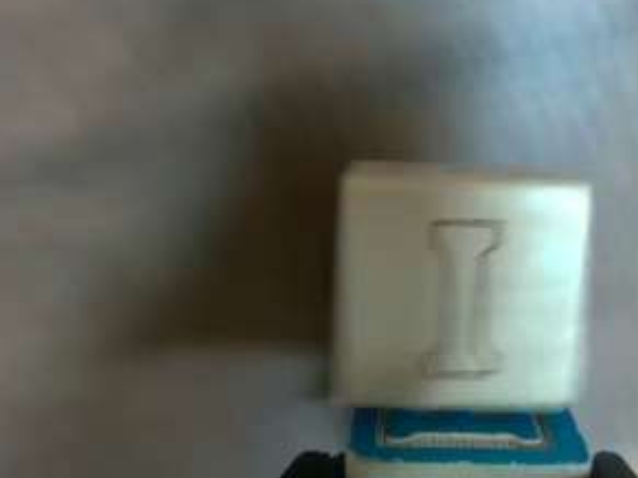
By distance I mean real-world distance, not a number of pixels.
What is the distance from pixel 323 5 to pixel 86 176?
4.5 cm

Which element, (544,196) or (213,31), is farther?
(213,31)

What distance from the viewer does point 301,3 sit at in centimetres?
11.0

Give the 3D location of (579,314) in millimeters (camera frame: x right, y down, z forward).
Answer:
(32, 9, 83)

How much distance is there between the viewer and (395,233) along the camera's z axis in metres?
0.09

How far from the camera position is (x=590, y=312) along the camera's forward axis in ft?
0.37

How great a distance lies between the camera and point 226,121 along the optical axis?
0.375 feet

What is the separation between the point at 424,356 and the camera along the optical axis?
8.7 cm

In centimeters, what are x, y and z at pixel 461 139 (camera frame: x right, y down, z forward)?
(2.3, -1.6, 11.1)

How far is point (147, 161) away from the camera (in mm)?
117

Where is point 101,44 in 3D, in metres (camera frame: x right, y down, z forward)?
(-0.032, -0.029, 0.114)

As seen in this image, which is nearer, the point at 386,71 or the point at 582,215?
the point at 582,215

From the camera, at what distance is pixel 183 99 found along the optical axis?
11.4 centimetres

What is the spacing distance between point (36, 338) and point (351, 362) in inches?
2.40

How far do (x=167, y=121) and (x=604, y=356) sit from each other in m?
0.08

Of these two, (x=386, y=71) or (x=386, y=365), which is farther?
(x=386, y=71)

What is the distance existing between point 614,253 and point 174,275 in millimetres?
72

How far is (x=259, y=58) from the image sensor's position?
4.41 inches

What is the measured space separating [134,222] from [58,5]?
0.03 meters

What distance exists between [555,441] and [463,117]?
5.2 centimetres

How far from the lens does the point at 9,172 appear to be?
11.9 cm
